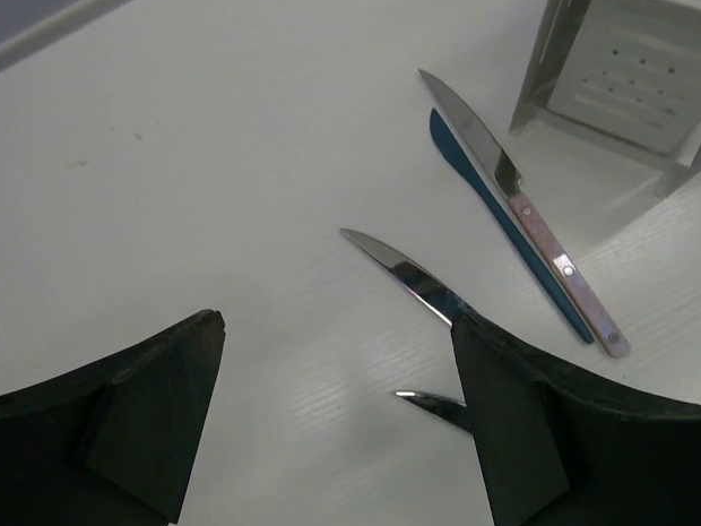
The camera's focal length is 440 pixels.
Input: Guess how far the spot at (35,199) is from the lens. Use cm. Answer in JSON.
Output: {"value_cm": 35.8}
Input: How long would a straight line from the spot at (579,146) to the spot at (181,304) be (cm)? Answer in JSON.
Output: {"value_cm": 29.4}
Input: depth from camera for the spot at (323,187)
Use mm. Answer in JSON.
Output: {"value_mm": 317}
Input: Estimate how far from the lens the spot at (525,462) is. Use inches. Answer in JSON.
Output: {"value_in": 3.5}
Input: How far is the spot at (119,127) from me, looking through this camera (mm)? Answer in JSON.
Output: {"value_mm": 362}
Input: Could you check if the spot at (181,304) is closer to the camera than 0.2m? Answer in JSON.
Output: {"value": false}
